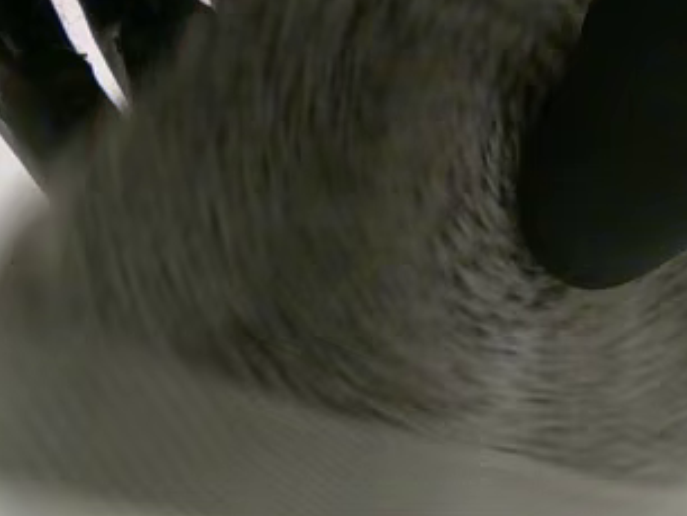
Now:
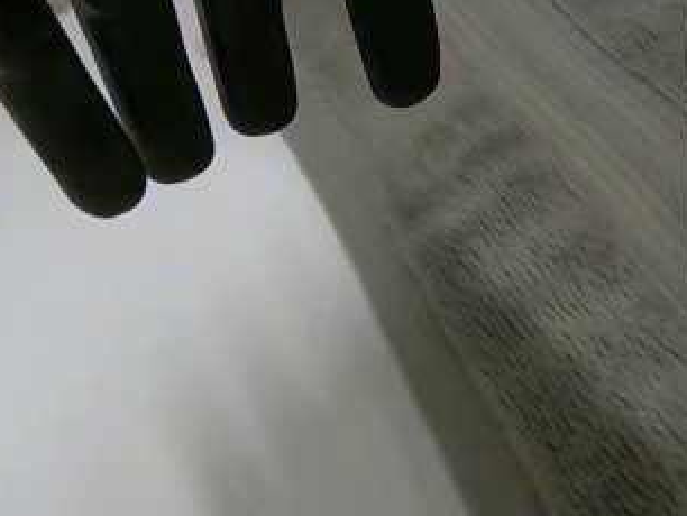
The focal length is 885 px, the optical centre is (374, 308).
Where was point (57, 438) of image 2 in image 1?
out of view
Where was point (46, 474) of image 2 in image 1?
out of view
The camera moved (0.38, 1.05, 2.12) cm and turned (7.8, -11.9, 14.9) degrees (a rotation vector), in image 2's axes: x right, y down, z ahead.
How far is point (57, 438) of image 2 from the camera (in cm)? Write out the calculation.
Match in image 1: out of view, so can't triangulate
Depth by eye ≈ 28.7 cm
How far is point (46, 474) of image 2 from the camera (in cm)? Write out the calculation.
Match in image 1: out of view, so can't triangulate
Depth by eye ≈ 27.8 cm
